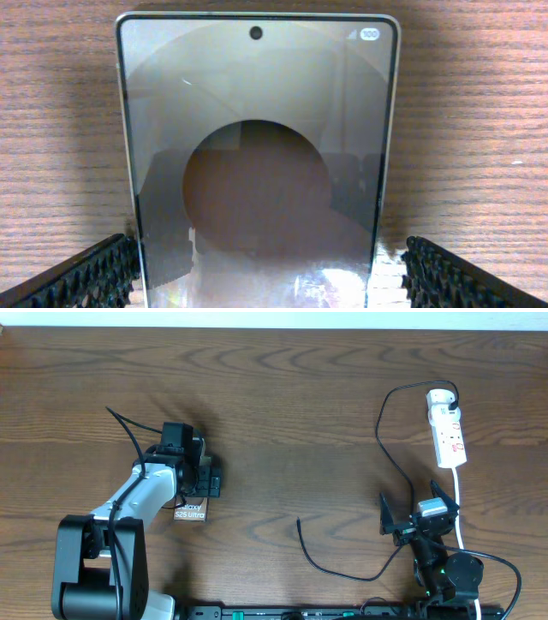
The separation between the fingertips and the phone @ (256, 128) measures 0.044 m.
